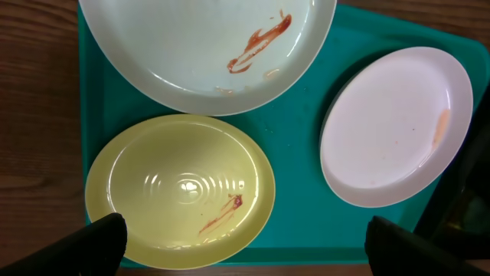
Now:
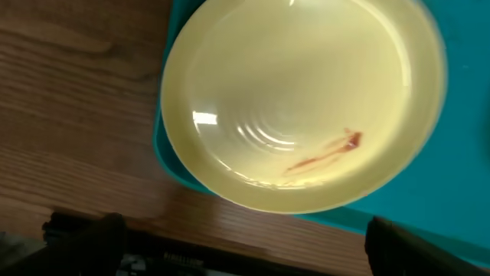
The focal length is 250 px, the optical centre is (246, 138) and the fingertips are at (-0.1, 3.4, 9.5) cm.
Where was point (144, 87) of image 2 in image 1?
[76, 201]
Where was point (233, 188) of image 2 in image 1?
[162, 256]
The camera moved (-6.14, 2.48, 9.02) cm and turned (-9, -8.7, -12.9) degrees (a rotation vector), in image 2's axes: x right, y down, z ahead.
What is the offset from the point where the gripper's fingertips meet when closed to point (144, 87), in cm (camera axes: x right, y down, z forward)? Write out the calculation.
Same point in image 1: (76, 201)
Lens distortion: small
With the camera's turn undone = (76, 201) rotated by (9, 8.7, 12.9) degrees = (124, 126)
Disparity in y = 126 - 87 = 39 px
Pixels from centre = 126 - 138 = -12 px
Depth = (focal length * move down - pixels from centre * move ahead) / disparity = (250 * 2.48 - (-12) * 9.02) / 39 = (620 - (-108.24)) / 39 = 728.24 / 39 = 18.7 cm
Right of the camera = (x - centre x) * depth / focal length = (144 - 246) * 18.7 / 250 = -7.6 cm
Down from the camera = (y - centre y) * depth / focal length = (87 - 138) * 18.7 / 250 = -3.8 cm
Offset = (right, down, depth) - fingertips = (-7.6, -3.8, 18.7) - (-0.1, 3.4, 9.5) = (-7.5, -7.2, 9.2) cm
Would closing now pinch that exact spot? no
